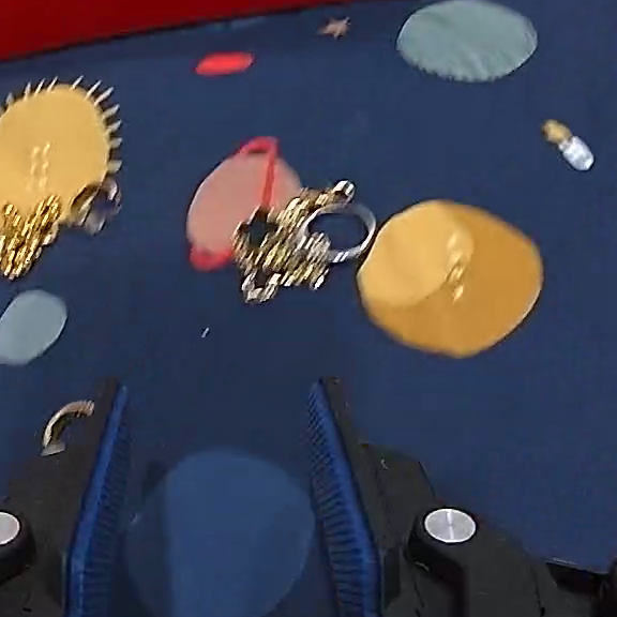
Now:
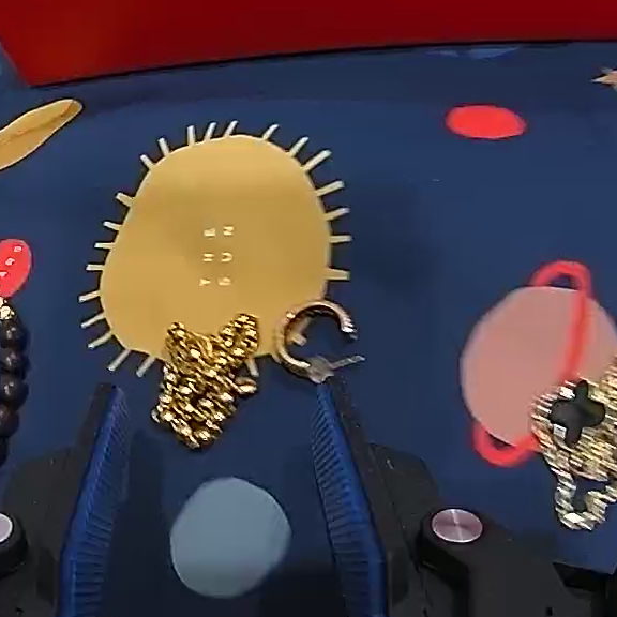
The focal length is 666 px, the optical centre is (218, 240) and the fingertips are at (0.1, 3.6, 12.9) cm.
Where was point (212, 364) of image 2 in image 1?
[28, 228]
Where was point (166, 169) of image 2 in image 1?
[10, 115]
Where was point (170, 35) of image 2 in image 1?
[25, 29]
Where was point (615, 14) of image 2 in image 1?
out of view
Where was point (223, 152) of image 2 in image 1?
[46, 99]
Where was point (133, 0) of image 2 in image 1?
[7, 8]
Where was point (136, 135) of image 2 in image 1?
out of view
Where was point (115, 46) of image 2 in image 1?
out of view
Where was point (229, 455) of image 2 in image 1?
[34, 280]
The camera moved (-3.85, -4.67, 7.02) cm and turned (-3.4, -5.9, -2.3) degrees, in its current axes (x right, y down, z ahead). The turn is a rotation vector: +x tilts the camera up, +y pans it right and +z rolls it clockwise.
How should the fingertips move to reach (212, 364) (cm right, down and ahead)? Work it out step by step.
Match in image 1: (28, 228)
Lens distortion: small
Corrected for the turn = (28, 228) rotated by (3.4, 5.9, 2.3) degrees = (101, 183)
Disparity in y = 183 - 364 = -181 px
Pixels from centre = 183 - 240 = -57 px
Depth = (focal length · move down - pixels from centre · move ahead) / disparity = (666 · (-4.67) - (-57) · 7.02) / (-181) = (-3110.22 - (-400.14)) / (-181) = -2710.08 / (-181) = 15.0 cm
Right of the camera = (x - centre x) · depth / focal length = (212 - 218) · 15.0 / 666 = -0.1 cm
Down from the camera = (y - centre y) · depth / focal length = (364 - 240) · 15.0 / 666 = 2.8 cm
Offset = (right, down, depth) - fingertips = (-0.1, 2.8, 15.0) - (0.1, 3.6, 12.9) = (-0.2, -0.8, 2.1) cm
Between the fingers? no
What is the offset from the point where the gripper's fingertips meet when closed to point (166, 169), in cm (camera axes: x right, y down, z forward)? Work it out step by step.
Match in image 1: (10, 115)
Lens distortion: too large to triangulate
Depth by eye ≈ 17.8 cm
Right of the camera = (x - centre x) · depth / focal length = (166 - 218) · 17.8 / 666 = -1.4 cm
Down from the camera = (y - centre y) · depth / focal length = (169 - 240) · 17.8 / 666 = -1.9 cm
Offset = (right, down, depth) - fingertips = (-1.4, -1.9, 17.8) - (0.1, 3.6, 12.9) = (-1.5, -5.5, 4.9) cm
Between the fingers? no
